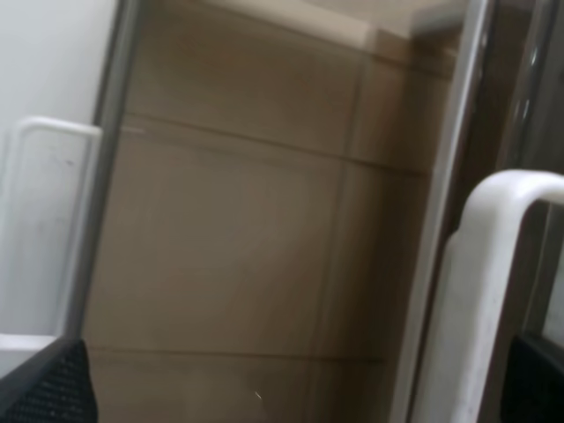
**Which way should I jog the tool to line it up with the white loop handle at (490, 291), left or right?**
right

